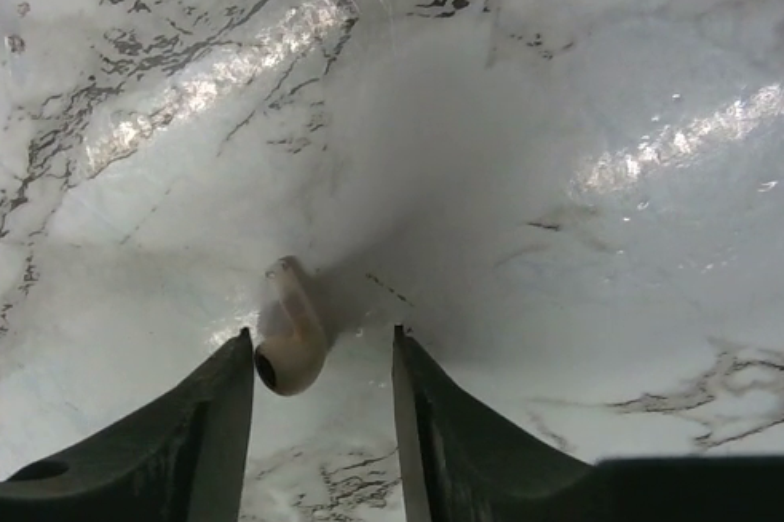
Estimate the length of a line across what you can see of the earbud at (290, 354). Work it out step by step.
Physical size ≈ 2.6 cm
Edges: (284, 395), (301, 283)
Size in the image = √((301 − 284)² + (395 − 283)²) = 113 px
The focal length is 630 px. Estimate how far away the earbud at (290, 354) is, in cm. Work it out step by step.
Depth = focal length × physical size / size in the image = 630 × 2.6 / 113 = 14.5 cm
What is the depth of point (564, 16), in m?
0.114
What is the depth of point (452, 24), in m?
0.118
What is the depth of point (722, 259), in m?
0.127
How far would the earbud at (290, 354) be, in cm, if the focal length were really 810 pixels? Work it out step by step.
Depth = focal length × physical size / size in the image = 810 × 2.6 / 113 = 18.6 cm
